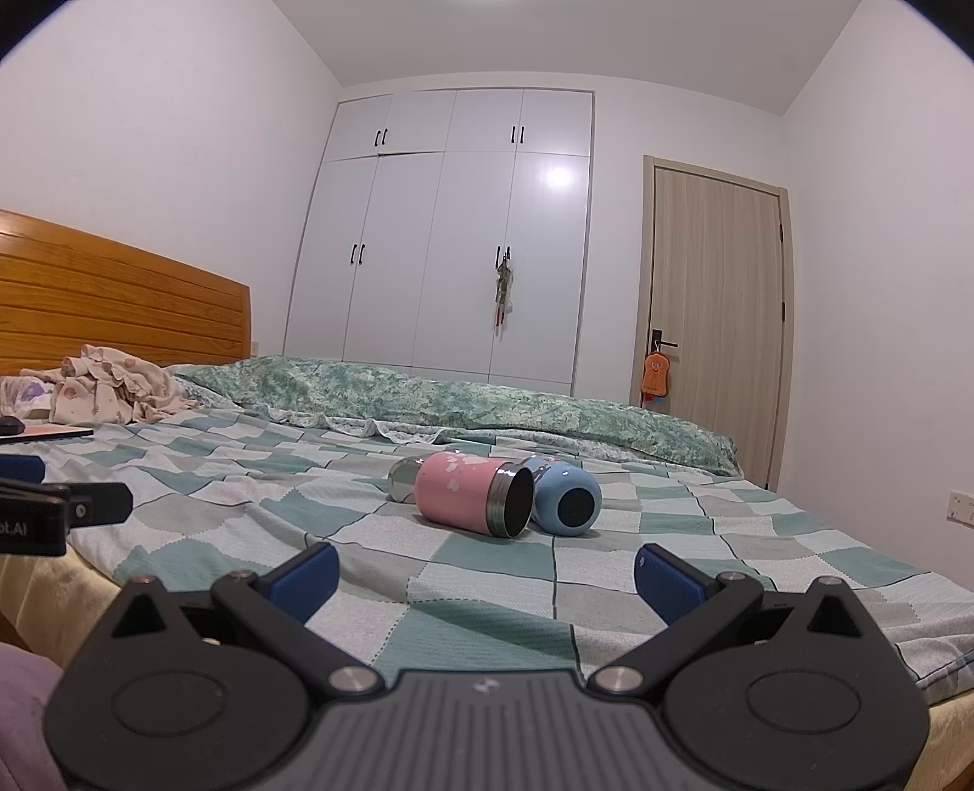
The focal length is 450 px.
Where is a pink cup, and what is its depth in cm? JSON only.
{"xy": [485, 495], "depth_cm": 45.2}
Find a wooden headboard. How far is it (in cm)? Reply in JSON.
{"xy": [167, 322], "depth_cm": 151.9}
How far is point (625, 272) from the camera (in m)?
2.26
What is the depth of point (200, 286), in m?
1.71
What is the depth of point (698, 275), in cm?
219.4
